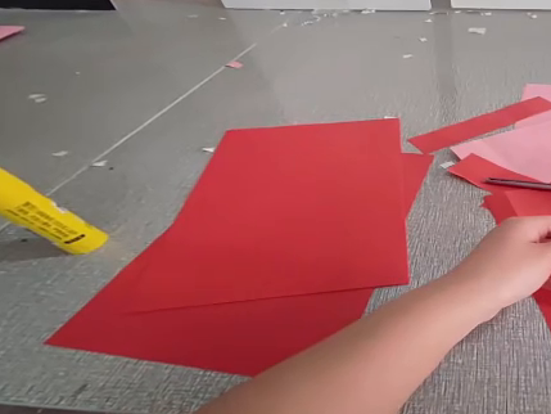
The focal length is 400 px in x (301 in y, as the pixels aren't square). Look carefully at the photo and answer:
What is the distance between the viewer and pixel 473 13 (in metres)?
0.741

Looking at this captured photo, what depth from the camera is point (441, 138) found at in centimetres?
43.9

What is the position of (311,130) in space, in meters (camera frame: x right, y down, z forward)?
(0.038, -0.123, 0.524)

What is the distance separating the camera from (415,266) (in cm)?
32.2

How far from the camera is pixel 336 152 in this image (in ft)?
1.561

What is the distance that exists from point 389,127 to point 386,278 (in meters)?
0.265

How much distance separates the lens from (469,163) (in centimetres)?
38.8

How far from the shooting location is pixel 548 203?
0.311 meters

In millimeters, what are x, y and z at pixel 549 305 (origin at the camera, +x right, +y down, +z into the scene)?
(184, 99, 249)

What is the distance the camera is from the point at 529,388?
0.223 meters

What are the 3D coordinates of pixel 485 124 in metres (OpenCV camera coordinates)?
(0.231, -0.130, 0.432)

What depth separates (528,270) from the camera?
0.686 feet

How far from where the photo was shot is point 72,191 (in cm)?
55.0

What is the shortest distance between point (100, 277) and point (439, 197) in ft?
0.959

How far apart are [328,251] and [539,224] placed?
18.4 centimetres

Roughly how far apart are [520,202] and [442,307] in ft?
0.609
